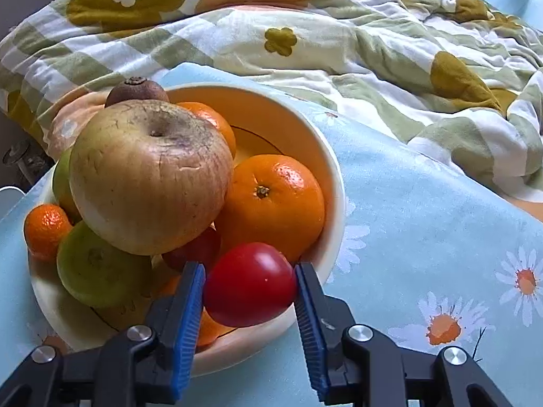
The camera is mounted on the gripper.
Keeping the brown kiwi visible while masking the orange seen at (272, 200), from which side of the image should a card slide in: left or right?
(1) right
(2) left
1
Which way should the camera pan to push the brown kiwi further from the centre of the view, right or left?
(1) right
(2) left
1
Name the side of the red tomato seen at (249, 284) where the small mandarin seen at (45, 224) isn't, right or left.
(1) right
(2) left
1
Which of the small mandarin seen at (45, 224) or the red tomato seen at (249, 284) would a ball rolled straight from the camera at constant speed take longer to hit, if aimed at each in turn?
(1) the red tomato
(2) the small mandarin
2
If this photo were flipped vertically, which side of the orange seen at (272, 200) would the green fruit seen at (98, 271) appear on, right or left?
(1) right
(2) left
2
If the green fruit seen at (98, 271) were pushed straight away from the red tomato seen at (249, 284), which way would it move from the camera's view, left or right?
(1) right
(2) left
2
